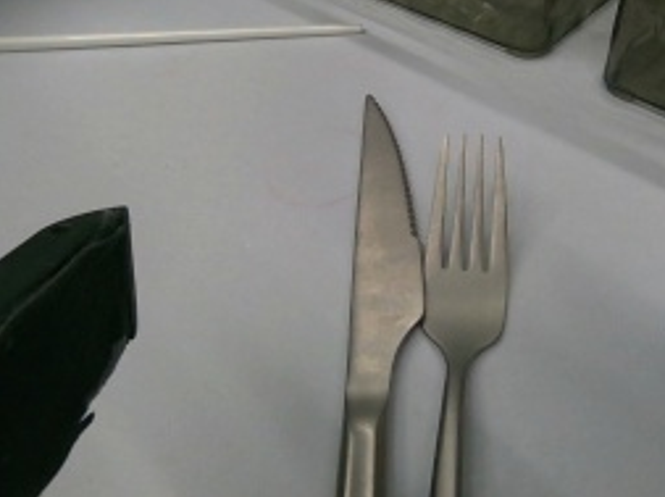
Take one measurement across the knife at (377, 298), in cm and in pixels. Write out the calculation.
Physical size ≈ 1.9 cm
Edges: (353, 297), (421, 301)
Size in the image = √((421 − 353)² + (301 − 297)²) = 68 px
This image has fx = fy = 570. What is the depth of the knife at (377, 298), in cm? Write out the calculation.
Distance from the camera = focal length × physical size ÷ size in the image = 570 × 1.9 ÷ 68 = 15.9 cm
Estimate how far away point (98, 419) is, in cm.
15.1
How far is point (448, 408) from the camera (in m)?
0.14
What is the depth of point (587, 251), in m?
0.16
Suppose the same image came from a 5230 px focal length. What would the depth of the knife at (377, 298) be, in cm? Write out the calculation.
Distance from the camera = focal length × physical size ÷ size in the image = 5230 × 1.9 ÷ 68 = 146.1 cm
